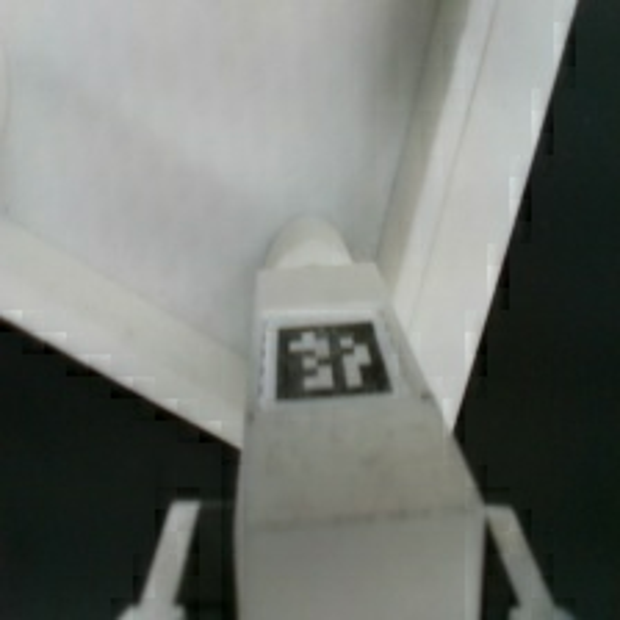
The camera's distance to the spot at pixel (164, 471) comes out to sixteen centimetres.
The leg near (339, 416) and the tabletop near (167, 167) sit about nine centimetres from each other.
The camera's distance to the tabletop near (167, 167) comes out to fourteen centimetres.
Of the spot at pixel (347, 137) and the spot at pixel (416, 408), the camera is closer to the spot at pixel (416, 408).
